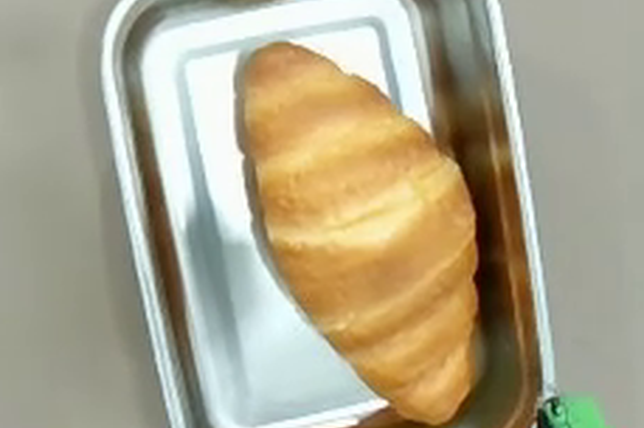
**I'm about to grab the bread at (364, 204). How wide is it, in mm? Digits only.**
69

